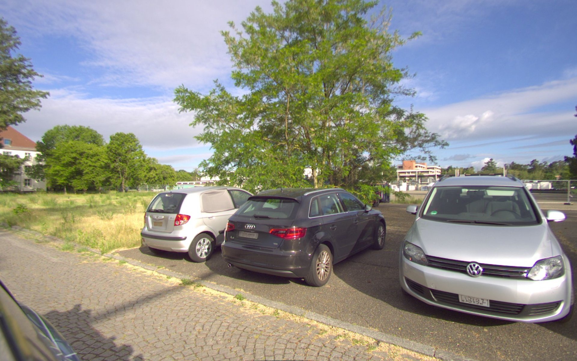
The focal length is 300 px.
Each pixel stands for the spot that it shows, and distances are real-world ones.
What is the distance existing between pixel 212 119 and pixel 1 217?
12.6m

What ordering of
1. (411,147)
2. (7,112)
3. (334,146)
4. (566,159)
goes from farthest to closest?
(566,159), (7,112), (411,147), (334,146)

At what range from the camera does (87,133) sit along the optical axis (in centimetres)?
7871

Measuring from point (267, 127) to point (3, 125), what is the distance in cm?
5558

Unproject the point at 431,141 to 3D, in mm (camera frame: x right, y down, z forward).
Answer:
(6767, -1689, 13793)

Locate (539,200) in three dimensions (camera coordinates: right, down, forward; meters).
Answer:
(3.25, 0.26, 3.81)

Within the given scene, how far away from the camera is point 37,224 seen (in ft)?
37.3

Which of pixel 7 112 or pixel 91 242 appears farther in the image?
pixel 7 112

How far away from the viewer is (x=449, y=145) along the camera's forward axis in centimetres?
1428

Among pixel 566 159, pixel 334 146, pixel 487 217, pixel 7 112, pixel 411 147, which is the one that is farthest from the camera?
pixel 566 159

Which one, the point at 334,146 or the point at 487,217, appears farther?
the point at 334,146

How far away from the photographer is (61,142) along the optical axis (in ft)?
244

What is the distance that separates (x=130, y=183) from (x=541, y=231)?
2382 inches

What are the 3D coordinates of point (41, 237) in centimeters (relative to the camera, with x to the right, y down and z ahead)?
(-785, 183, 969)

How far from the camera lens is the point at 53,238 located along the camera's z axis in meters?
8.97

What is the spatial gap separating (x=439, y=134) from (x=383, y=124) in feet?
16.9

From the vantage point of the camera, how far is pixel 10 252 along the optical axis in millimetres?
7106

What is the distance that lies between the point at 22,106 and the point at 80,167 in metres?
14.9

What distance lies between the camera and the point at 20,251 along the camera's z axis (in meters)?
7.27

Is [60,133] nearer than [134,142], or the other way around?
[134,142]

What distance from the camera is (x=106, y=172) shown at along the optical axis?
5391 centimetres

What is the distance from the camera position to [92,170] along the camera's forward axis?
6014 cm

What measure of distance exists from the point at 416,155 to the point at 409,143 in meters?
1.31
